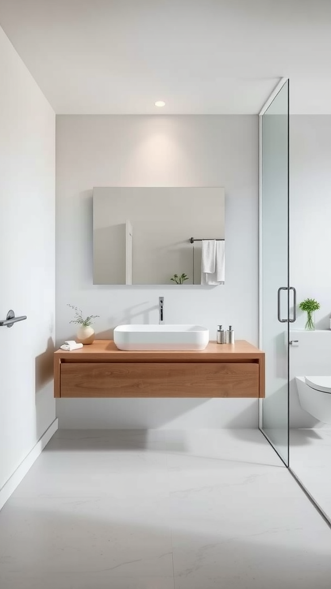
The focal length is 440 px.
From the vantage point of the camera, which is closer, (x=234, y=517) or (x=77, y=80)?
(x=234, y=517)

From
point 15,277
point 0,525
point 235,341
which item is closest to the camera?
point 0,525

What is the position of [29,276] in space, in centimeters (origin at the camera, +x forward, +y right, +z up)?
(280, -87, 12)

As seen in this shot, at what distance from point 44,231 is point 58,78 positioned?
101 cm

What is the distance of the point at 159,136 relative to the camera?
3465 mm

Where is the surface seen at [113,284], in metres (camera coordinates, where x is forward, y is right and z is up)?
(3.44, -0.41, 0.08)

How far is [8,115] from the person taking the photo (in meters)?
2.40

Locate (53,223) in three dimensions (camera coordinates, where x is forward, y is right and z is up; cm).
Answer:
(340, -87, 55)

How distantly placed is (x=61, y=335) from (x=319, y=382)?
203 centimetres

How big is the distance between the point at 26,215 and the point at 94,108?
1.15 meters

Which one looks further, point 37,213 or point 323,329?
point 323,329

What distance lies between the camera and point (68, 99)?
10.4ft

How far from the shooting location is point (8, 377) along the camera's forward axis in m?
2.43

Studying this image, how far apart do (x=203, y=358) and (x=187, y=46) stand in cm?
185

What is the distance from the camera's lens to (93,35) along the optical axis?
7.69 ft

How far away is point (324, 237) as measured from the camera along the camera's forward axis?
3.54 m

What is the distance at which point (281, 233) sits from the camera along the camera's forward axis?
289 centimetres

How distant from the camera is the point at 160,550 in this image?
1.91m

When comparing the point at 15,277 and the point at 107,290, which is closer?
the point at 15,277

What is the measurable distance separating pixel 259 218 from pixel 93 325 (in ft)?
5.20

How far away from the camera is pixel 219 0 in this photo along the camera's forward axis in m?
2.05

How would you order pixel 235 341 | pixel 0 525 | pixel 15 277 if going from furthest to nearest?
pixel 235 341, pixel 15 277, pixel 0 525

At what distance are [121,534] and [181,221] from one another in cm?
221
